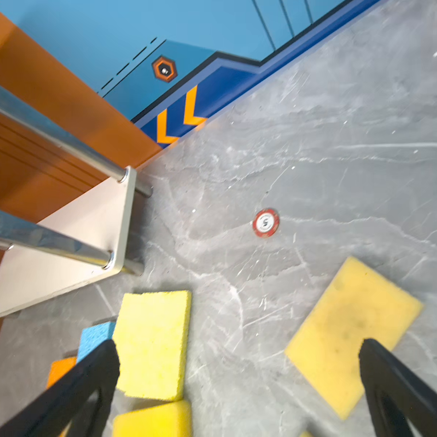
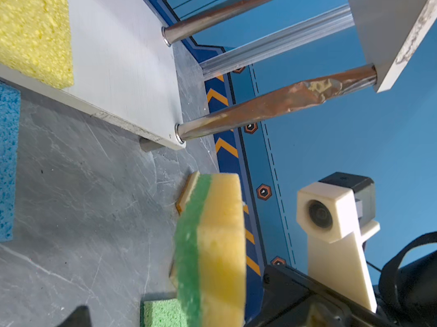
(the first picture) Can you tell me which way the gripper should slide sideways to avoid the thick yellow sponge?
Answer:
left
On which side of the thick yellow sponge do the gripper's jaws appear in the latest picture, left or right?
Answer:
right
